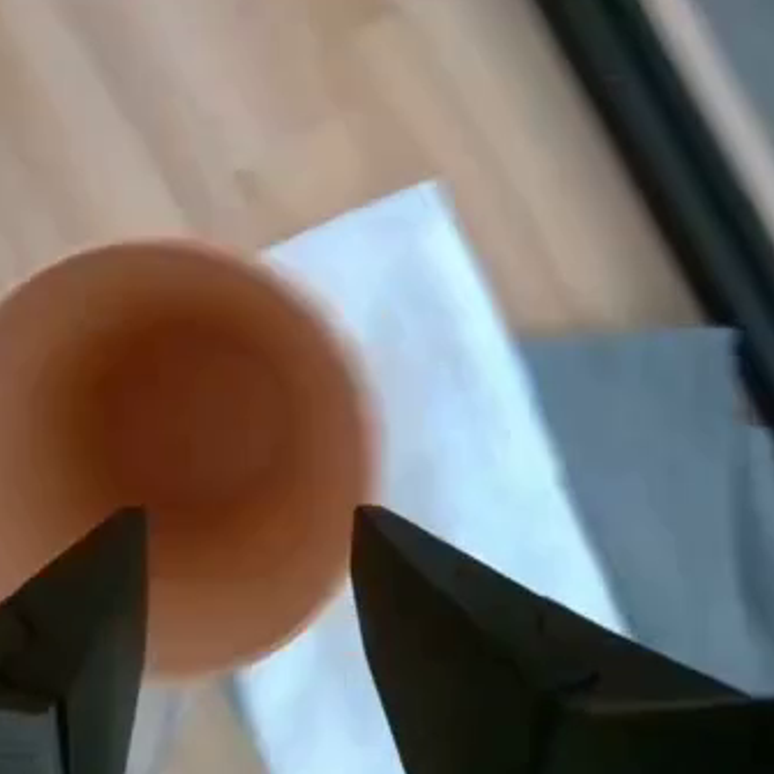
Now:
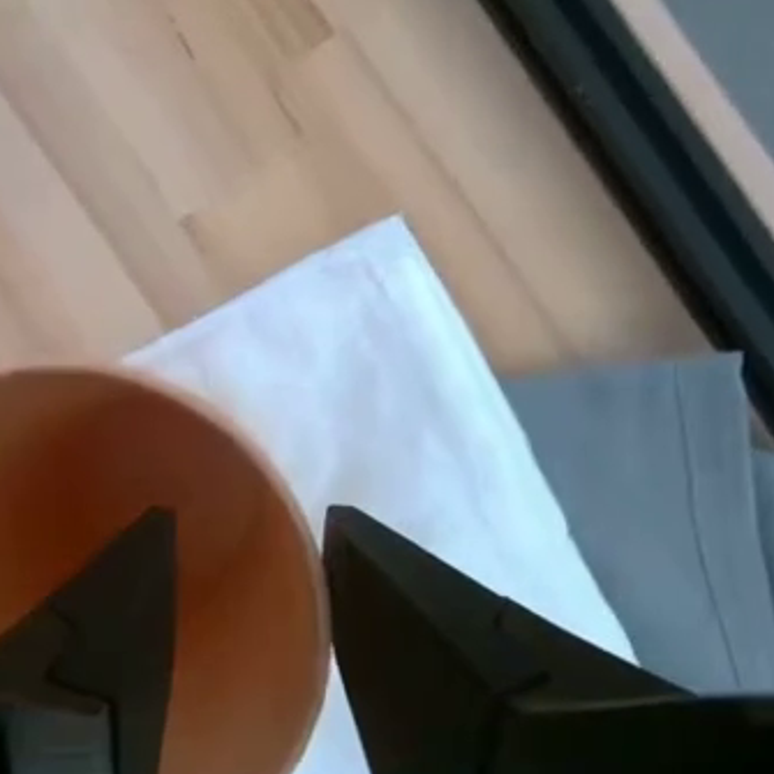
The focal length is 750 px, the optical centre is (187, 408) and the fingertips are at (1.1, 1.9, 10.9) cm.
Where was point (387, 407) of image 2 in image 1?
[410, 350]
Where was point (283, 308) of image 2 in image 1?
[323, 254]
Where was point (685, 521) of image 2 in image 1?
[669, 482]
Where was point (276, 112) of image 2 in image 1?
[333, 79]
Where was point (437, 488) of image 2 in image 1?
[450, 427]
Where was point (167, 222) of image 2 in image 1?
[223, 174]
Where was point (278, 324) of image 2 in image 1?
[317, 268]
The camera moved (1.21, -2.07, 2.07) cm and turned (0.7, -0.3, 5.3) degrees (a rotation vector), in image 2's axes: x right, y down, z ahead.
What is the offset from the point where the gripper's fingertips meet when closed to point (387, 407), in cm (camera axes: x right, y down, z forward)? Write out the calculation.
In image 1: (410, 350)
Lens distortion: small
Without the rotation = (410, 350) rotated by (-0.7, 0.3, -5.3) degrees = (408, 339)
Shift in y = 339 - 407 = -68 px
Pixels from centre = 339 - 408 = -69 px
Depth = (focal length * move down - pixels from centre * move ahead) / shift = (750 * (-2.07) - (-69) * 2.07) / (-68) = (-1552.5 - (-142.83)) / (-68) = -1409.67 / (-68) = 20.7 cm
Right of the camera = (x - centre x) * depth / focal length = (387 - 187) * 20.7 / 750 = 5.5 cm
Down from the camera = (y - centre y) * depth / focal length = (407 - 408) * 20.7 / 750 = 0.0 cm
Offset = (right, down, depth) - fingertips = (5.5, 0.0, 20.7) - (1.1, 1.9, 10.9) = (4.4, -1.9, 9.8) cm
Between the fingers? no
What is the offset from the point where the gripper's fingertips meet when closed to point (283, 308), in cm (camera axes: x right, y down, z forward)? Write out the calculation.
In image 1: (323, 254)
Lens distortion: small
Without the rotation = (323, 254) rotated by (-0.7, 0.3, -5.3) degrees = (312, 251)
Shift in y = 251 - 308 = -57 px
Pixels from centre = 251 - 408 = -157 px
Depth = (focal length * move down - pixels from centre * move ahead) / shift = (750 * (-2.07) - (-157) * 2.07) / (-57) = (-1552.5 - (-324.99)) / (-57) = -1227.51 / (-57) = 21.5 cm
Right of the camera = (x - centre x) * depth / focal length = (283 - 187) * 21.5 / 750 = 2.8 cm
Down from the camera = (y - centre y) * depth / focal length = (308 - 408) * 21.5 / 750 = -2.9 cm
Offset = (right, down, depth) - fingertips = (2.8, -2.9, 21.5) - (1.1, 1.9, 10.9) = (1.7, -4.8, 10.6) cm
Between the fingers? no
